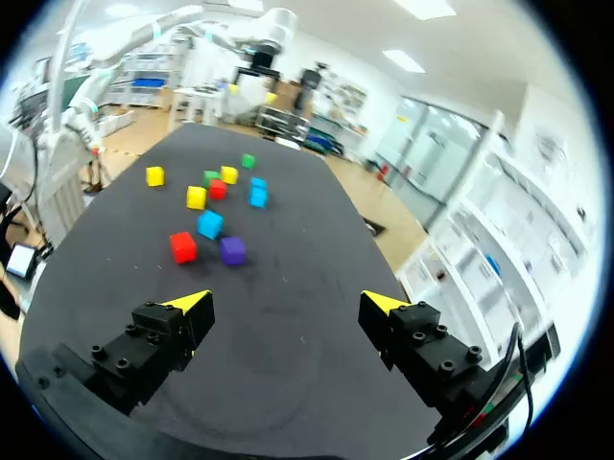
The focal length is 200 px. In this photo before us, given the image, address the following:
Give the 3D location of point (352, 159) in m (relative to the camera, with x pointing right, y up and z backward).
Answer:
(1.373, 1.499, -4.484)

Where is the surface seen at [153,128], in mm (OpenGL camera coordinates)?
(-2196, 1471, -2344)

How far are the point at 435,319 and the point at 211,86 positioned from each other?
3.020 meters

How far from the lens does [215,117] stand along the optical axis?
2907 millimetres

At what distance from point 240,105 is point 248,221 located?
407.9cm

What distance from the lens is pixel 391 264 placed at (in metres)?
1.888

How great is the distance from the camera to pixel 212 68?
293.7cm

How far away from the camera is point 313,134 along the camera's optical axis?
151.73 inches

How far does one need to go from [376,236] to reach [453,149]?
3187mm

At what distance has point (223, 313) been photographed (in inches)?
9.07

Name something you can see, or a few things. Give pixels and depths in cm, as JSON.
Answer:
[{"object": "purple cube", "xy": [232, 249], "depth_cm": 28.3}, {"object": "red cube", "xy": [183, 245], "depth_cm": 25.1}]

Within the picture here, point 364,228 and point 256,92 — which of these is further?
point 256,92

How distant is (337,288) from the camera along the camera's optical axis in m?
0.335

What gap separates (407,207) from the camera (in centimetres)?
364.3

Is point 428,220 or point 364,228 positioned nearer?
point 364,228

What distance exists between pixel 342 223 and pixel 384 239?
197.8cm

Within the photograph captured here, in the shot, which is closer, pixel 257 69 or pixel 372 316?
pixel 372 316

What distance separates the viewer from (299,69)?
3.249 metres
